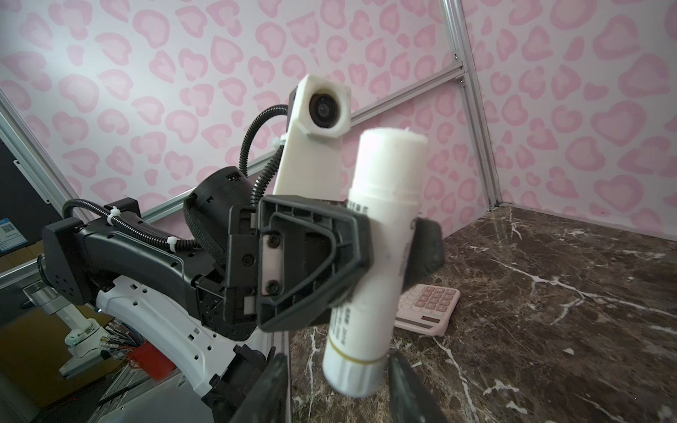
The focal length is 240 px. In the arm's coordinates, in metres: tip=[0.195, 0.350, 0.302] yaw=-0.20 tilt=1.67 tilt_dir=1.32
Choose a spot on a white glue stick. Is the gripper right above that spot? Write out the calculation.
White glue stick: pixel (377, 256)
Going straight down, the gripper lands at: (333, 347)
Gap right in the picture ≈ 0.029 m
Gap up in the picture ≈ -0.003 m
Picture right, in the arm's axes = (cos(yaw), sin(yaw)) = (cos(-0.20), sin(-0.20)) = (0.980, -0.199)
Picture up, in the arm's axes = (-sin(yaw), cos(yaw)) = (0.199, 0.980)
Move = gap right · picture right + gap up · picture up = 0.029 · (0.980, -0.199) + (-0.003) · (0.199, 0.980) = (0.028, -0.009) m
New position = tip + move = (0.195, 0.350) + (0.028, -0.009) = (0.223, 0.341) m
Distance to move = √(0.028² + (-0.009)²) = 0.029 m
Lined up (within 0.02 m)? 0.029 ≥ 0.02, so no
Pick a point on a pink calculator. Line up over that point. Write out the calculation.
Pink calculator: pixel (428, 304)
Going straight down, the gripper lands at: (333, 347)
Gap right in the picture ≈ 0.075 m
Gap up in the picture ≈ 0.307 m
Picture right, in the arm's axes = (cos(yaw), sin(yaw)) = (cos(-0.20), sin(-0.20)) = (0.980, -0.199)
Picture up, in the arm's axes = (-sin(yaw), cos(yaw)) = (0.199, 0.980)
Move = gap right · picture right + gap up · picture up = 0.075 · (0.980, -0.199) + 0.307 · (0.199, 0.980) = (0.135, 0.286) m
New position = tip + move = (0.195, 0.350) + (0.135, 0.286) = (0.330, 0.636) m
Distance to move = √(0.135² + 0.286²) = 0.316 m
Lined up before the move (within 0.02 m)? 0.316 ≥ 0.02, so no
